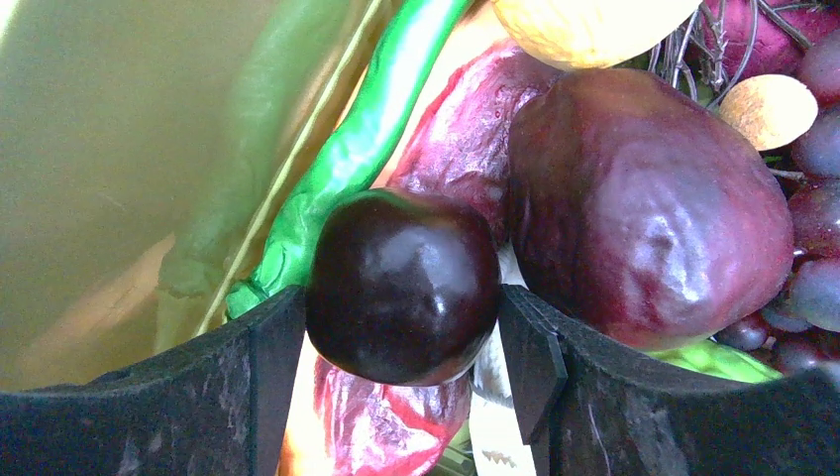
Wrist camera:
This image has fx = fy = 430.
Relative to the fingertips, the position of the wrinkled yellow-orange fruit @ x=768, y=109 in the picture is higher.
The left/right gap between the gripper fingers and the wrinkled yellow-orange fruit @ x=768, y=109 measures 95 millimetres to the right.
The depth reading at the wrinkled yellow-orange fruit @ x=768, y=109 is 108 millimetres.
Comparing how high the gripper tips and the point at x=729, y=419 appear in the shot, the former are higher.
